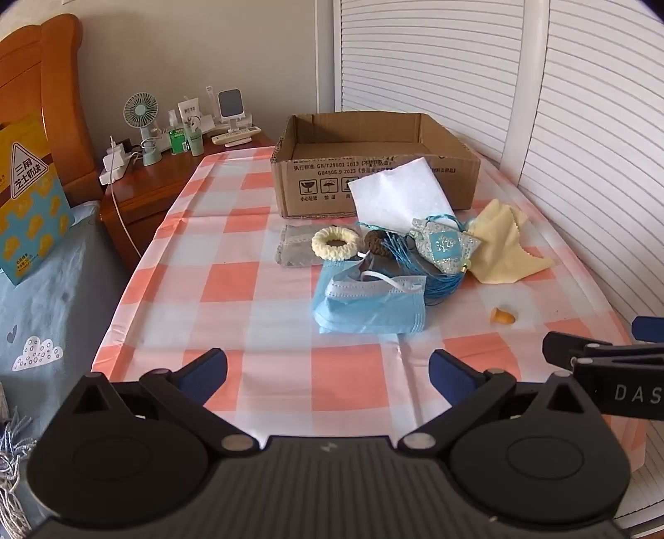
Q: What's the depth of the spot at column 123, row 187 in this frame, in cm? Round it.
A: 63 centimeters
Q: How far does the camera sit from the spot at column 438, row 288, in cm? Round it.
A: 26 centimeters
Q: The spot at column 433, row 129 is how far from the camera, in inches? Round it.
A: 19 inches
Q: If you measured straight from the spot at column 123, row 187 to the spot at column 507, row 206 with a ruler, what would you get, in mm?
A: 802 millimeters
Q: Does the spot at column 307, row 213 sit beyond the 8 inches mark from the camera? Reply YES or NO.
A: YES
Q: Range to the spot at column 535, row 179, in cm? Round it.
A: 44 centimeters
